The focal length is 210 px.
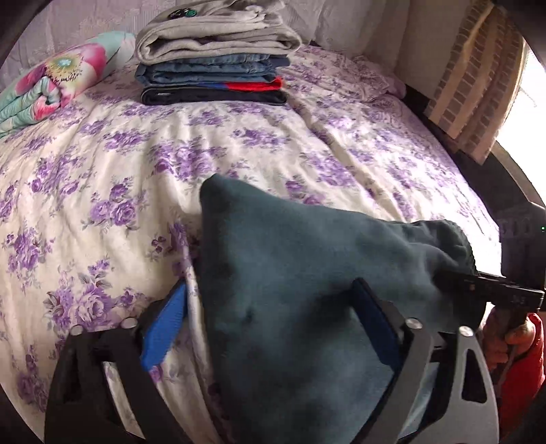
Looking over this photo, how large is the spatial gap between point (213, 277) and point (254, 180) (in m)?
0.100

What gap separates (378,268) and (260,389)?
9.9cm

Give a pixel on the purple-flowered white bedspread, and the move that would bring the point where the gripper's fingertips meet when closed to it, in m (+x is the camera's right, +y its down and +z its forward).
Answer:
(101, 177), offset (-0.152, -0.077, 0.009)

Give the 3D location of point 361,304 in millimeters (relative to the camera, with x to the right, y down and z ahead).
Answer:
(47, 41, 95)

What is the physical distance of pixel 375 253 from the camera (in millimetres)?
126

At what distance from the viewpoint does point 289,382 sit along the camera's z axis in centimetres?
7.6

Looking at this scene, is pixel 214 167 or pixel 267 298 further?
pixel 214 167

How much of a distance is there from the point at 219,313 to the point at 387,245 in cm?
11.6

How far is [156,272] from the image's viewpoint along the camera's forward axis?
11.0 centimetres

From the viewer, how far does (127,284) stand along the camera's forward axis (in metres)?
0.100

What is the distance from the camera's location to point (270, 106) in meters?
0.311

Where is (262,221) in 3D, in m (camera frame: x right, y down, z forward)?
(-0.005, -0.002, 0.116)

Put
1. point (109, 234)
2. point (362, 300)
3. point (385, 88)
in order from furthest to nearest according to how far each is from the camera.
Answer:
point (385, 88) → point (109, 234) → point (362, 300)

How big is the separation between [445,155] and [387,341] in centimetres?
71.8

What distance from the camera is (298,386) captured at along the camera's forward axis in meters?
0.075

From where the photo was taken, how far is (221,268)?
0.333ft

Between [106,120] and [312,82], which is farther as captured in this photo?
[312,82]

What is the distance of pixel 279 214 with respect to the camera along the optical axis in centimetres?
11.9
